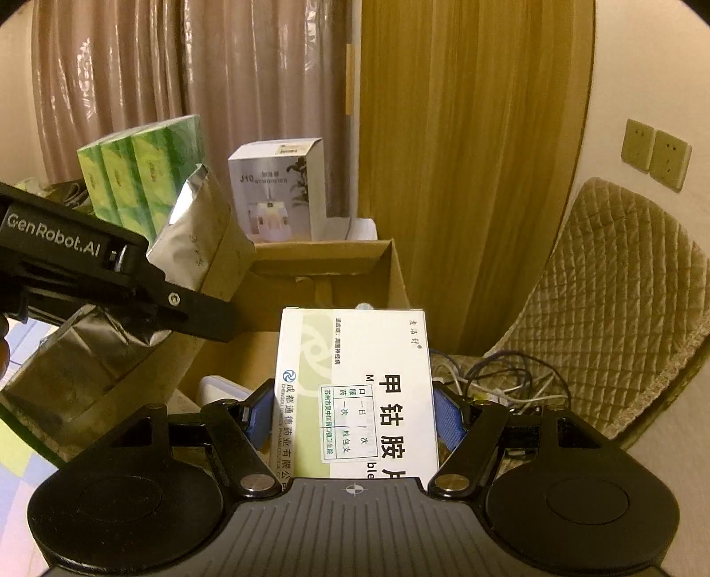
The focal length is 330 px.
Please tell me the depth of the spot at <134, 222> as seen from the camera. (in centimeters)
Roughly 49 cm from the viewpoint.
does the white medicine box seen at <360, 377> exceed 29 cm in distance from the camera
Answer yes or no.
No.
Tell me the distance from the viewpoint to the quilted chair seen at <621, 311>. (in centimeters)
Around 42 cm.
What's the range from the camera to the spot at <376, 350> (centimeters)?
Roughly 14 cm.
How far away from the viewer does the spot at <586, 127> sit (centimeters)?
It's about 52 cm away.
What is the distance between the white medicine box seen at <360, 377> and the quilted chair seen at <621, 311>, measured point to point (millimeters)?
Somewhere around 535 mm.
